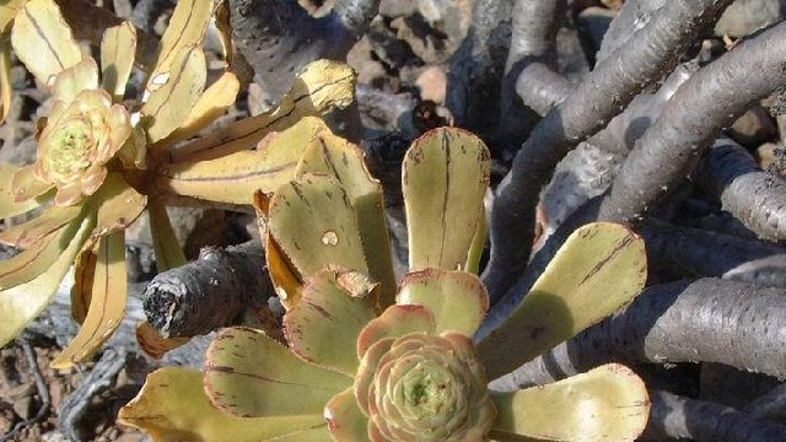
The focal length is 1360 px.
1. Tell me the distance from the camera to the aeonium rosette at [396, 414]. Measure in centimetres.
39 centimeters
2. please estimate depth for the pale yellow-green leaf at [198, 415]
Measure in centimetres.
40 centimeters
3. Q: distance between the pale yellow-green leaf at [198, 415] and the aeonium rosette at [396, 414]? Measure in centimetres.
6 centimeters
